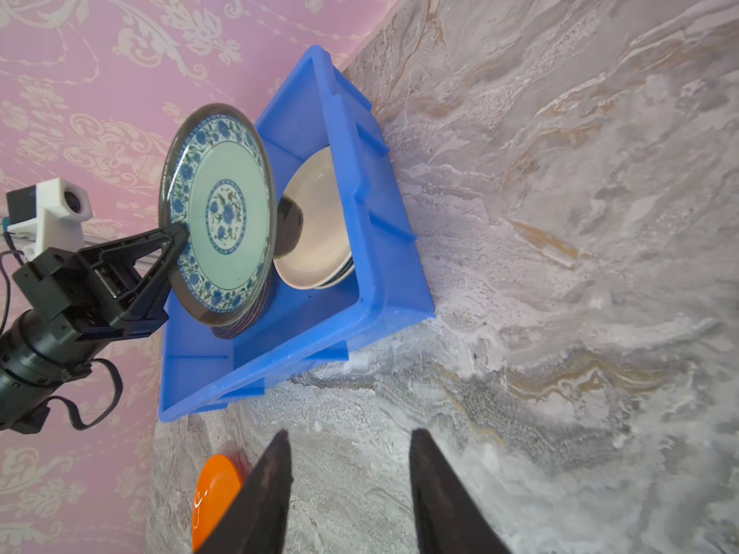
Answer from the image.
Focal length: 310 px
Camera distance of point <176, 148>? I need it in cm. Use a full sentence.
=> Seen from the camera, point <176, 148> lies at a depth of 24.1 centimetres.
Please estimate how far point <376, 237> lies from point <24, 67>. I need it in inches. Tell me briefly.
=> Straight-line distance, point <376, 237> to point <24, 67>: 20.4 inches.
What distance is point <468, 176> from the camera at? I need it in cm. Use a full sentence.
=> Point <468, 176> is at a depth of 26.0 centimetres.
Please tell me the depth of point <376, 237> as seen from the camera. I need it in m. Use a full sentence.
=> Seen from the camera, point <376, 237> lies at a depth of 0.219 metres.
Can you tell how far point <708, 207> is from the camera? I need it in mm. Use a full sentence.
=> From the lens, point <708, 207> is about 170 millimetres away.
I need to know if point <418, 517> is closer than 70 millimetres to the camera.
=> No.
